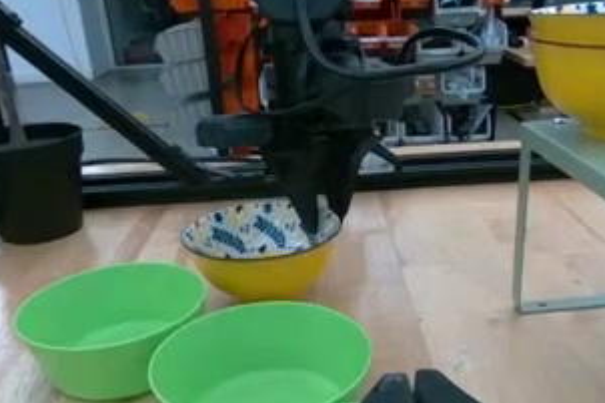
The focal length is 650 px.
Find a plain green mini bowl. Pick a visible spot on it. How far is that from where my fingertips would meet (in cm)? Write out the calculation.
Where the fingertips would meet: at (404, 397), depth ≈ 10.9 cm
Plain green mini bowl: at (95, 321), depth ≈ 46.4 cm
Forward = object depth − fingertip depth = 46.4 − 10.9 = 35.5 cm
Right of the fingertips ≈ -18.8 cm
Down from the fingertips ≈ 0.7 cm
Total distance = √(forward² + right² + down²) = √(35.5² + (-18.8)² + 0.7²) = 40.2 cm
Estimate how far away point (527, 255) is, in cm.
56.0
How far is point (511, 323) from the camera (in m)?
0.457
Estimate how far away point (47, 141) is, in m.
0.617
